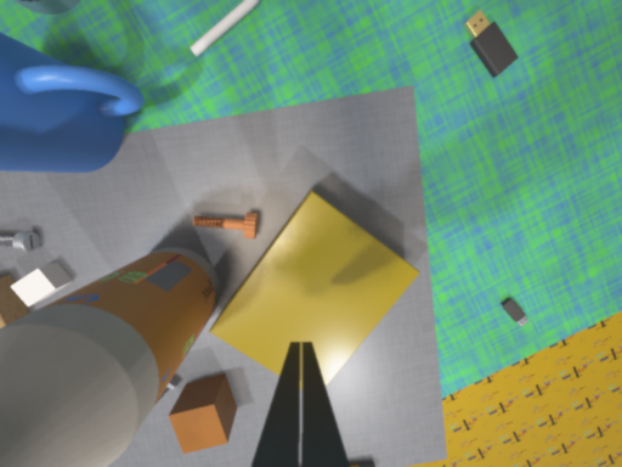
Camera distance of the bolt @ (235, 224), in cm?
roughly 21.2 cm
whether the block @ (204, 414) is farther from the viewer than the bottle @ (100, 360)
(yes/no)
yes
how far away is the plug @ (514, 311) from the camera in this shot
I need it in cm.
roughly 24.3 cm
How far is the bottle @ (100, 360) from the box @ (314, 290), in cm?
roughly 12.4 cm
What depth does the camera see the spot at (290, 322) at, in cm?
roughly 20.7 cm
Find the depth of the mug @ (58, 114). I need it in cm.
roughly 15.4 cm
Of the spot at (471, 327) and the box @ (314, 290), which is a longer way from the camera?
the spot at (471, 327)
